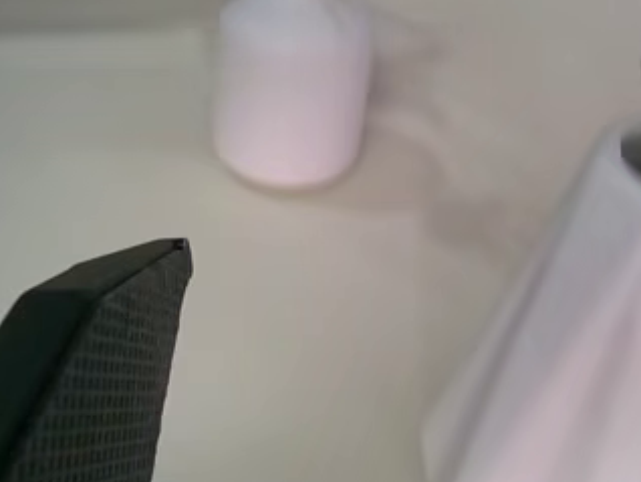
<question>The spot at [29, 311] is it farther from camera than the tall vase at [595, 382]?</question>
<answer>No</answer>
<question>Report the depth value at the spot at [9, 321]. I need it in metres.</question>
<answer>0.077m or so.</answer>
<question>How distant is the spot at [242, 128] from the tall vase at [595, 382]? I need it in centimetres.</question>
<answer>Estimated: 18.8cm.</answer>
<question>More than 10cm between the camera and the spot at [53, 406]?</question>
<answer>No</answer>
